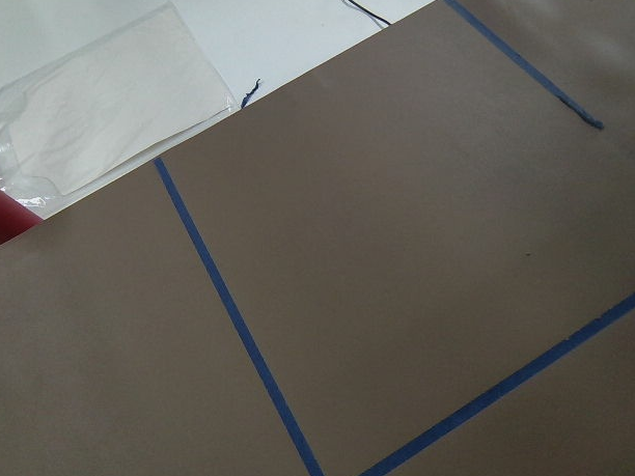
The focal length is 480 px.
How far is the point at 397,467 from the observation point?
38.1cm

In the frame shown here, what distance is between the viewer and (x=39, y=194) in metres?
0.697

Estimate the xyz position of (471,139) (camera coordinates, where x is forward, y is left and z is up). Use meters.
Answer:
(0.497, -0.159, 0.102)

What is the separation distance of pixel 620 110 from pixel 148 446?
0.553 m

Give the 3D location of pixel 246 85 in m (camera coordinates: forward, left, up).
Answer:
(0.719, 0.106, 0.227)

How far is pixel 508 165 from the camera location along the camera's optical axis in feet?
1.567

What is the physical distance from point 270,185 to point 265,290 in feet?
0.388

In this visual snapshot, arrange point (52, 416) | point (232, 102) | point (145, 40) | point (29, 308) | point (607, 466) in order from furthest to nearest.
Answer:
point (145, 40) > point (232, 102) > point (29, 308) > point (52, 416) > point (607, 466)

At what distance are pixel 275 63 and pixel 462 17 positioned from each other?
0.283 metres

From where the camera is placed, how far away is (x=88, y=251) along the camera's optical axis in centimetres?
51.7

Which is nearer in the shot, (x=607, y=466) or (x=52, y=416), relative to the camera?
(x=607, y=466)

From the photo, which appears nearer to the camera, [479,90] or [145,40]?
[479,90]

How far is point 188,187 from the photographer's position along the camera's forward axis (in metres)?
0.531

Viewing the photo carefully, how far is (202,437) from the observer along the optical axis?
41.7 centimetres

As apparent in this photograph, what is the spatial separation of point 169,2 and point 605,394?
0.846 metres

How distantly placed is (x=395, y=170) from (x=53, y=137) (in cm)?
55.1

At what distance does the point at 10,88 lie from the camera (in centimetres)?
80.5

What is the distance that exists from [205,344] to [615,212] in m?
0.397

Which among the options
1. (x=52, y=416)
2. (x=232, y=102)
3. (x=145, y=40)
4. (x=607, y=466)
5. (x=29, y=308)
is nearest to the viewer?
(x=607, y=466)

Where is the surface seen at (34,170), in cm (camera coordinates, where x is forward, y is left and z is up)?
(71.9, 42.0, 10.0)

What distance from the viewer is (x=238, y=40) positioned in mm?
763

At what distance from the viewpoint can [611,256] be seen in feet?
1.388

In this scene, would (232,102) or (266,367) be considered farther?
(232,102)
